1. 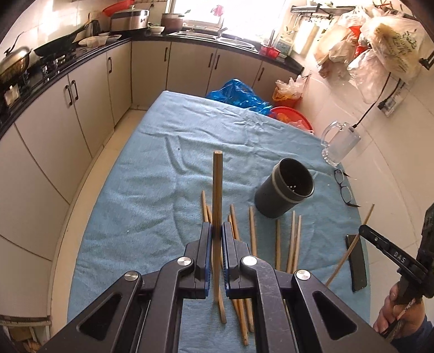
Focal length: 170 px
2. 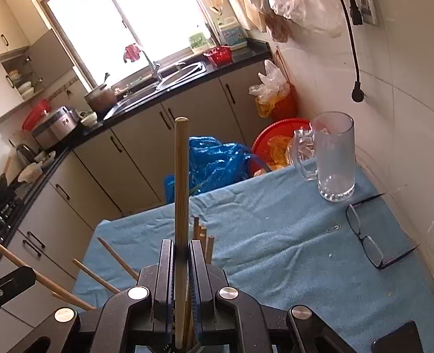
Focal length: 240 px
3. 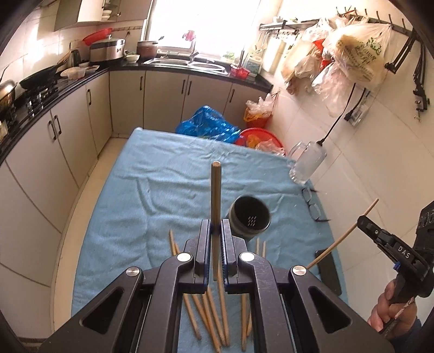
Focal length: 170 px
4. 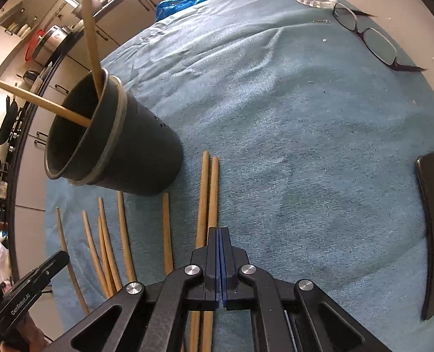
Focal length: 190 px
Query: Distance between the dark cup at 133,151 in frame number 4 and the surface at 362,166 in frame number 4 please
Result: 16.9cm.
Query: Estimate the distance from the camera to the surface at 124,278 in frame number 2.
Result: 44.1cm.
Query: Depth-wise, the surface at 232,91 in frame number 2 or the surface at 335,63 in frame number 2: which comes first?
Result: The surface at 335,63 in frame number 2.
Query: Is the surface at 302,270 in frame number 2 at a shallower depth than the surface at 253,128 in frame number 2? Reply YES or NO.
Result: YES.
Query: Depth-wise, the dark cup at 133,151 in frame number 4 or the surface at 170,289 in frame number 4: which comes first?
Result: The surface at 170,289 in frame number 4.
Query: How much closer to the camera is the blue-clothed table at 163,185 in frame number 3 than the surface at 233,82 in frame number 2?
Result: 85.6cm.
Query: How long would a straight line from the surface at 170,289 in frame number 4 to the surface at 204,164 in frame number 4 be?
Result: 10.9cm.
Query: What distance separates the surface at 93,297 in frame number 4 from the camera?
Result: 17.0cm.
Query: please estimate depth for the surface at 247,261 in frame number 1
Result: 7.2cm.
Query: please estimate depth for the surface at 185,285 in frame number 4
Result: 6.7cm.
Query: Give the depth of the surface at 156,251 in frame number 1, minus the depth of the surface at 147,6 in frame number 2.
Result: -118.8cm.
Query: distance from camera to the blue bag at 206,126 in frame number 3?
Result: 89.2cm.
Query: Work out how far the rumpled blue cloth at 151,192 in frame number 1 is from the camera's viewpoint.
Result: 29.8cm.
